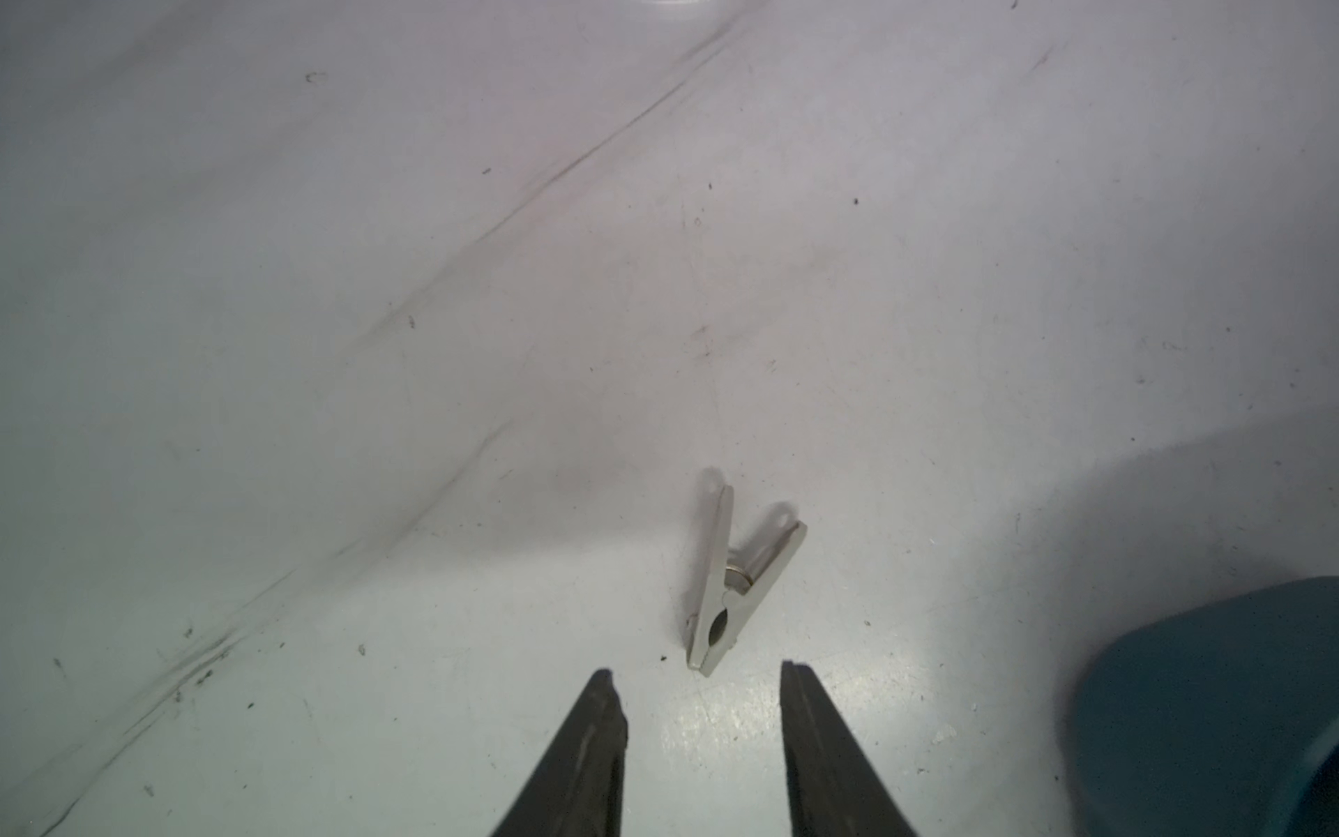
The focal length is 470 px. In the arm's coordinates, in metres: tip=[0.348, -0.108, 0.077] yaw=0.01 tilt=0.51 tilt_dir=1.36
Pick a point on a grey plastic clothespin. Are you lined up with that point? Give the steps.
Grey plastic clothespin: at (732, 600)
Where the gripper would land: (663, 584)
Offset right in the image ~ 0.023 m
Offset up in the image ~ -0.005 m
Image right, in the arm's axes = (cos(yaw), sin(yaw)) = (cos(0.01), sin(0.01)) = (1.000, 0.010)
Image up, in the arm's axes = (-sin(yaw), cos(yaw)) = (-0.010, 1.000)
Move = offset right * image right + offset up * image up = 0.023 * (1.000, 0.010) + (-0.005) * (-0.010, 1.000) = (0.023, -0.005) m
New position = tip + move = (0.348, -0.108) + (0.023, -0.005) = (0.371, -0.113) m
Length of the move = sqrt(0.023**2 + (-0.005)**2) = 0.024 m
Lined up (within 0.02 m)? 0.024 >= 0.02, so no
